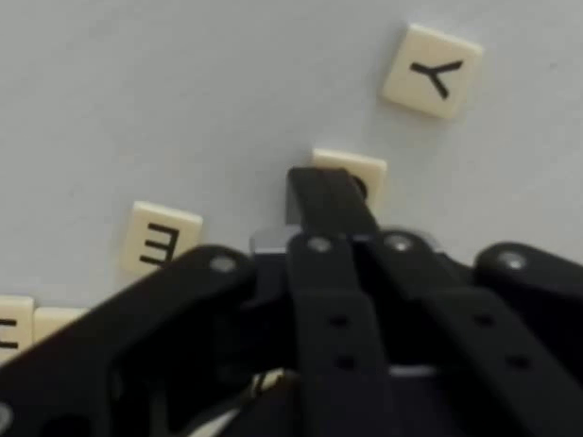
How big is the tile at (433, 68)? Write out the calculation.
True size: about 1.9 cm
Opposite edges: (419, 111), (445, 34)
Apparent size = sqrt((445 - 419)^2 + (111 - 34)^2) = 81 px
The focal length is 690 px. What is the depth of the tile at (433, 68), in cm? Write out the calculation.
Distance = focal length * true size / apparent size = 690 * 1.9 / 81 = 16.2 cm
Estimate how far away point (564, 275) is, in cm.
11.6
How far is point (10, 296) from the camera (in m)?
0.19
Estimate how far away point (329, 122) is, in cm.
17.0
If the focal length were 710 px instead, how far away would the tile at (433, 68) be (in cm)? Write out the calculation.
Distance = focal length * true size / apparent size = 710 * 1.9 / 81 = 16.7 cm
